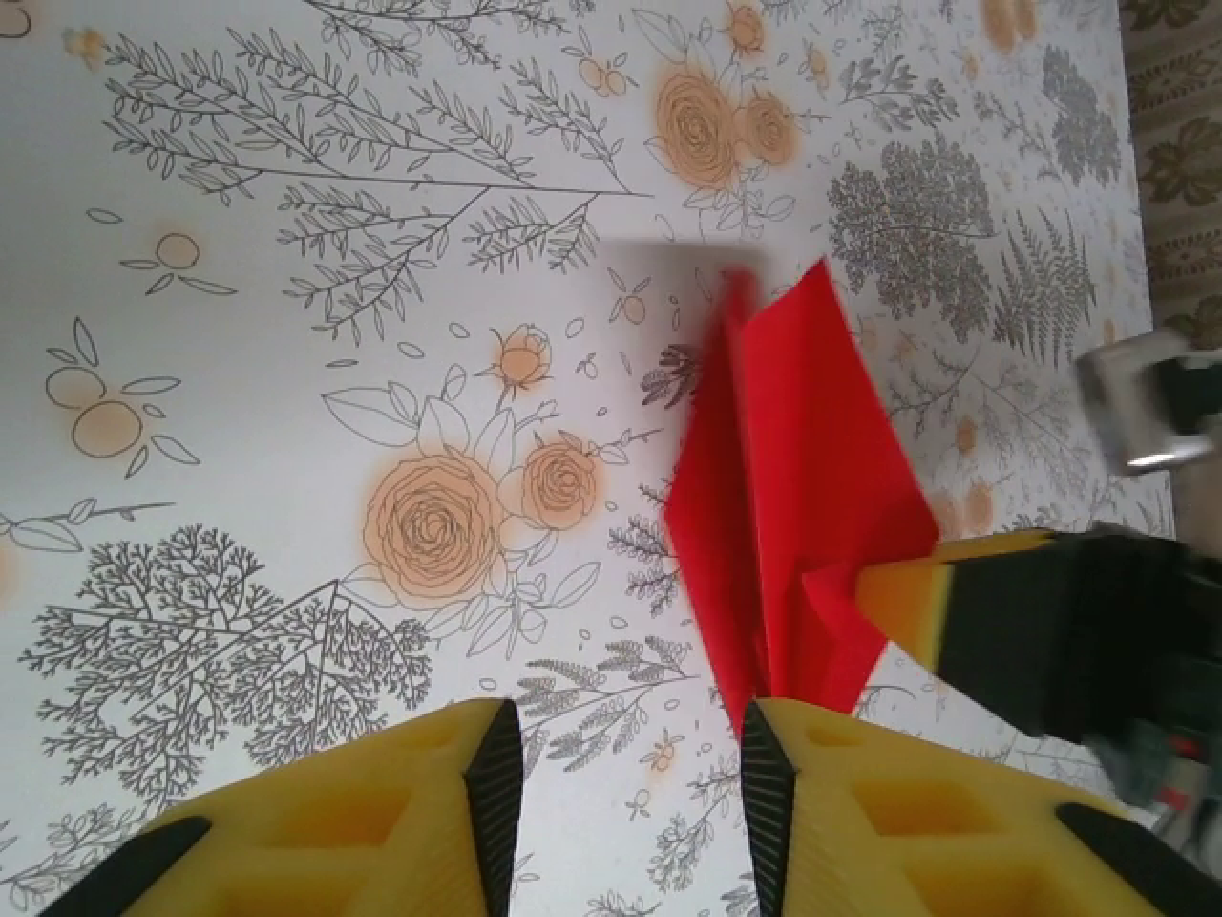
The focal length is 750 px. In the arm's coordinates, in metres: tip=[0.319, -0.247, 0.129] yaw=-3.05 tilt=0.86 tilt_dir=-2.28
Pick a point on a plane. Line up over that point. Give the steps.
Plane: pixel (795, 497)
Going straight down, the gripper lands at: (335, 642)
Gap right in the picture ≈ 0.153 m
Gap up in the picture ≈ 0.037 m
Picture right, in the arm's axes = (cos(yaw), sin(yaw)) = (cos(-3.05), sin(-3.05)) = (-0.996, -0.091)
Picture up, in the arm's axes = (-sin(yaw), cos(yaw)) = (0.091, -0.996)
Move = gap right × picture right + gap up × picture up = 0.153 × (-0.996, -0.091) + 0.037 × (0.091, -0.996) = (-0.149, -0.051) m
New position = tip + move = (0.319, -0.247) + (-0.149, -0.051) = (0.170, -0.298) m
Distance to move = √((-0.149)² + (-0.051)²) = 0.157 m
Lined up before moving (within 0.02 m)? 0.157 ≥ 0.02, so no
